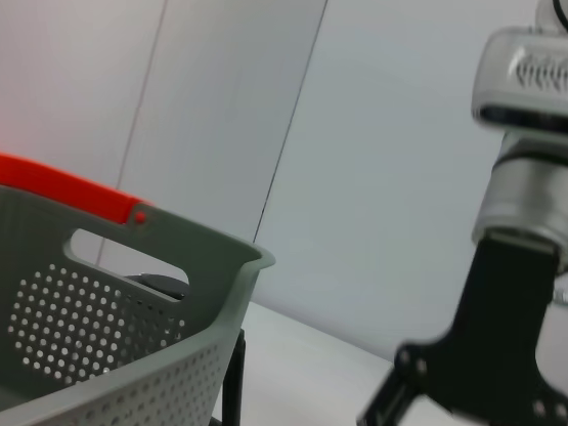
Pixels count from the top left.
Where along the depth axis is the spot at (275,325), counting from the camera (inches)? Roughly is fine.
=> Roughly 36 in from the viewpoint.
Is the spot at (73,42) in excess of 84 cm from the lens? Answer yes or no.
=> No
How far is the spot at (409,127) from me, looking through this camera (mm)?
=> The camera is 928 mm from the spot at (409,127).
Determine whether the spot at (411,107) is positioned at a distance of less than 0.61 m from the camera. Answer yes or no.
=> No
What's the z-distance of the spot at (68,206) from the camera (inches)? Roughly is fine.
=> Its depth is about 19 in.
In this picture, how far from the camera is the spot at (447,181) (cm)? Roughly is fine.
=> Estimated at 91 cm.
